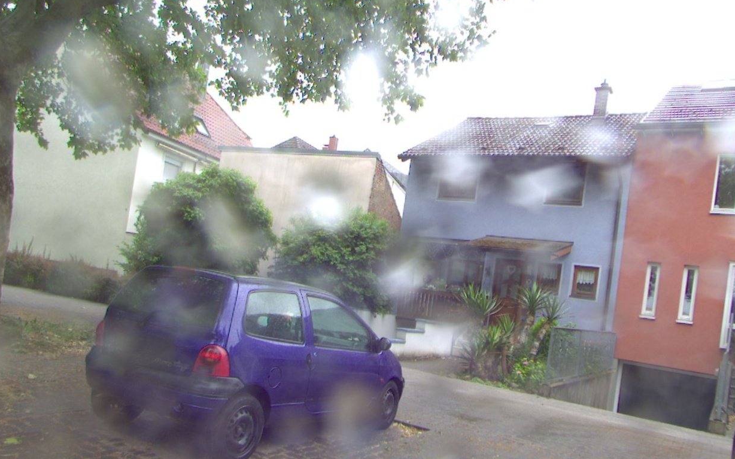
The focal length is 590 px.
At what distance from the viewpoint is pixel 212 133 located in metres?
32.6

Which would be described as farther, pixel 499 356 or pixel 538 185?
pixel 538 185

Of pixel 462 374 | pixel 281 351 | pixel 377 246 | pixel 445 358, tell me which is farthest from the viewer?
pixel 377 246

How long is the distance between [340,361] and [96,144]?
35.4 feet

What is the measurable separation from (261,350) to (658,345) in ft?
44.4

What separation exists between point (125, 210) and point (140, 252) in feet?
19.0

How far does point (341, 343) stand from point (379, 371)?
1.91 feet

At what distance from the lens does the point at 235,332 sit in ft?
14.6

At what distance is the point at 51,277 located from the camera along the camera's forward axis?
1771 centimetres

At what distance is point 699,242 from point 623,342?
311 centimetres

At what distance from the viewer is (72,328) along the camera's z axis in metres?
9.65

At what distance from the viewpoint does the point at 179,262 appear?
18364mm

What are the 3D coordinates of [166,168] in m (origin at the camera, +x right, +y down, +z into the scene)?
(-9.46, -2.71, 28.36)

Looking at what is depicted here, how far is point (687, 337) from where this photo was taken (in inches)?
578

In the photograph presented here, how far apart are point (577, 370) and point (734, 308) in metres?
5.22

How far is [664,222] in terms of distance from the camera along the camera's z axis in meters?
15.5

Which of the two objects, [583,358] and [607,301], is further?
[607,301]

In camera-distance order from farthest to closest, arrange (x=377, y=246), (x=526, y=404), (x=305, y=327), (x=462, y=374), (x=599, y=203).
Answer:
(x=377, y=246) > (x=599, y=203) > (x=462, y=374) > (x=526, y=404) > (x=305, y=327)

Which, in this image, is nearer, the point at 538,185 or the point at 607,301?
the point at 607,301

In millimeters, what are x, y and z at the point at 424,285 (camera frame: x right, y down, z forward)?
(1799, 1693, 18472)

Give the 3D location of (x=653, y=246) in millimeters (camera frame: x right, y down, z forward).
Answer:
(7602, 443, 15533)

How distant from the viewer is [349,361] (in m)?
5.67

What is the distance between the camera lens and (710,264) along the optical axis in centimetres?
1472
